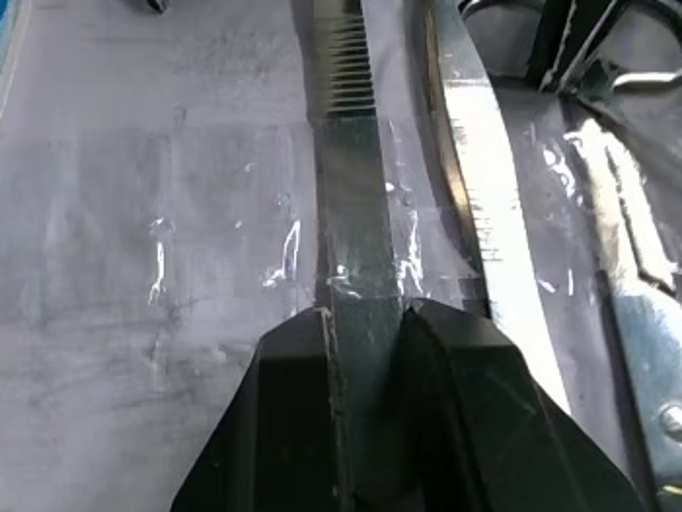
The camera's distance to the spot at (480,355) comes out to 7.6 cm.
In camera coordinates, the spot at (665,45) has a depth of 13.6 cm.
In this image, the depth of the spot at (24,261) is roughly 11.1 cm.
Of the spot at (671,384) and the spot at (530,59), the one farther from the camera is the spot at (530,59).
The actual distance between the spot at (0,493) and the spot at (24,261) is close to 3.4 cm.
